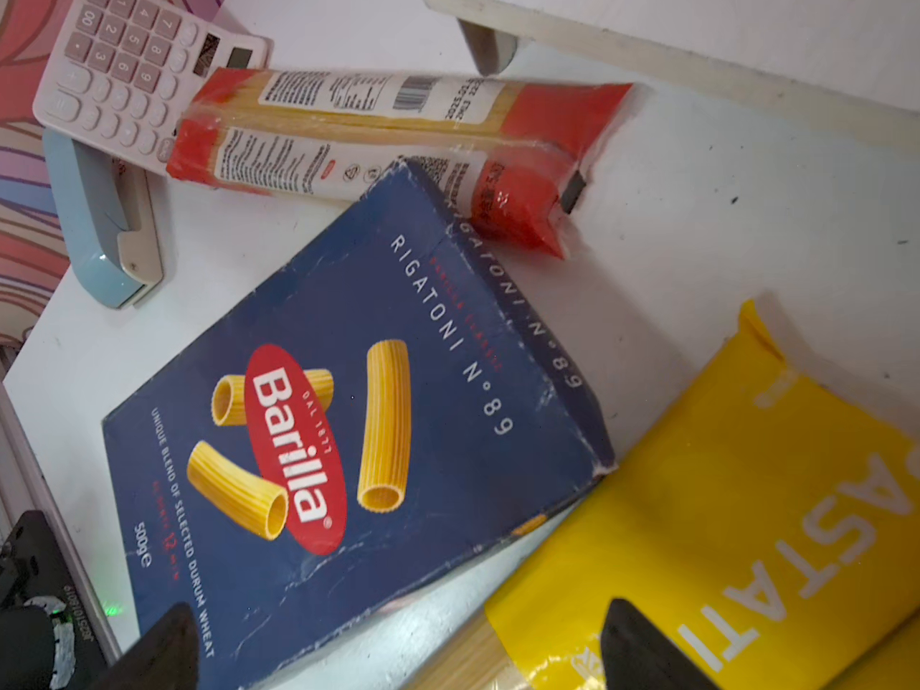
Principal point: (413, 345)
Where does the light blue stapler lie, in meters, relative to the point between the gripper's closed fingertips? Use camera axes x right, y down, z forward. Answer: (-0.217, -0.155, 0.269)
